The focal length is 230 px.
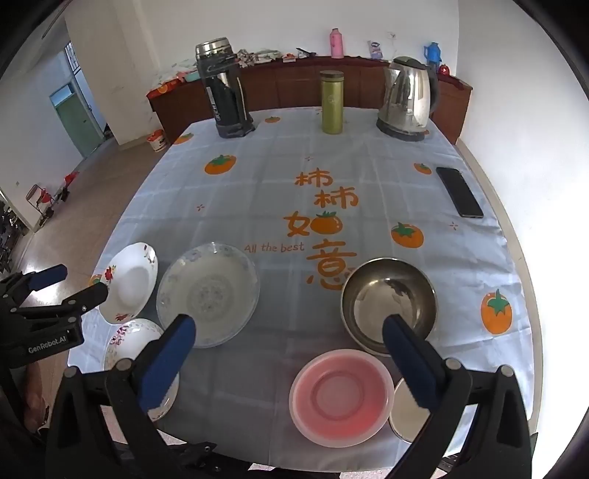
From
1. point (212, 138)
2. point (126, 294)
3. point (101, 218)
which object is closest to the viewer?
point (126, 294)

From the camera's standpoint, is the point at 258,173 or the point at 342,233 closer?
the point at 342,233

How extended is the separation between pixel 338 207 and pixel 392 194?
123mm

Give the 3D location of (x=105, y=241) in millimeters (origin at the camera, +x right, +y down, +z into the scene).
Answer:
(-1826, -111, 1715)

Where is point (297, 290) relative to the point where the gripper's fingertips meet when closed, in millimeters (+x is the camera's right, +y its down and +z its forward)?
(14, 21, 202)

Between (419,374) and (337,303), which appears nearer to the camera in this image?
(419,374)

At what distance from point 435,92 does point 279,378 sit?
32.03 inches

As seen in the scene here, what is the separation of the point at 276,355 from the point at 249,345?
0.04 m

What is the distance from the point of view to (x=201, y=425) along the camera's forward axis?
0.23m

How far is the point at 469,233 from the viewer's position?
34.0cm

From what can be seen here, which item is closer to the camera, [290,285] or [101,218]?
[290,285]

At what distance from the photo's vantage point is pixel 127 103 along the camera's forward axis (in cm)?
222.7

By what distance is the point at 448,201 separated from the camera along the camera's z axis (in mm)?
389

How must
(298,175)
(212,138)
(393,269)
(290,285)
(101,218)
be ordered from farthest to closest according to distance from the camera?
(101,218), (212,138), (298,175), (290,285), (393,269)

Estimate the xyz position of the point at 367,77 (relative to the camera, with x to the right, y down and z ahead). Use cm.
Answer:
(74.6, -164.8, 155.2)

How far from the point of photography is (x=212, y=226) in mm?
426

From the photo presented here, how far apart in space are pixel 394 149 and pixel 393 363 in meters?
0.51

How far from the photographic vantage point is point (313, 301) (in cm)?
32.0

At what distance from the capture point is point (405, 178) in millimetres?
438

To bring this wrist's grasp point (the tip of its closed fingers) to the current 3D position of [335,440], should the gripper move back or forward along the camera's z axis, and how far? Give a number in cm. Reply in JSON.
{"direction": "forward", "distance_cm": 4.3}

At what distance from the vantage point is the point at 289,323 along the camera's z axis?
306 mm

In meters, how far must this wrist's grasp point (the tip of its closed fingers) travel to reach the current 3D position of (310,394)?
0.18

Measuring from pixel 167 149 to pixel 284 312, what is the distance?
10.235ft

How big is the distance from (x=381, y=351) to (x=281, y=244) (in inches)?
9.19

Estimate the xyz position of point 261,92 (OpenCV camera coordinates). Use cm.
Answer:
(-27.1, -163.8, 188.0)

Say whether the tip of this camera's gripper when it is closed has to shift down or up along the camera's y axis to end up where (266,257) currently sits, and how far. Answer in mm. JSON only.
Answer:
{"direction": "up", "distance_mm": 27}

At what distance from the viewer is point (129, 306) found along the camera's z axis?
347 mm
